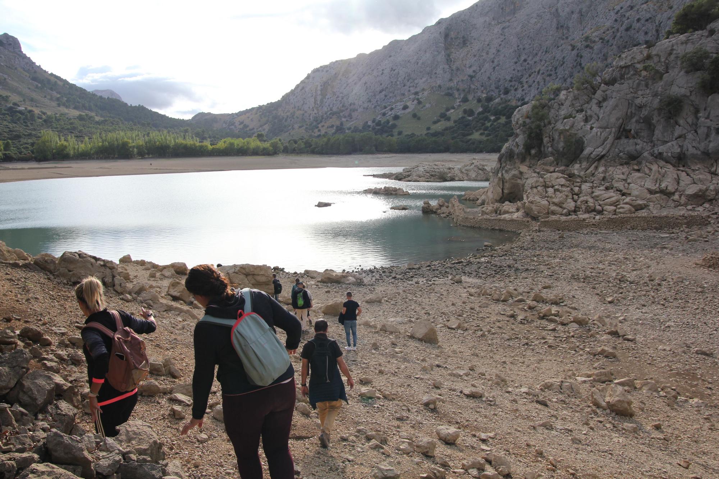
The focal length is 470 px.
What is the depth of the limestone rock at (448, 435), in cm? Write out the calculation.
Edges: (435, 432), (461, 432)
Real size ~ 28.7 cm
Size in pixels = 461 - 435 = 26 px
Depth = focal length * real size / size in pixels = 470 * 28.7 / 26 = 518.8 cm
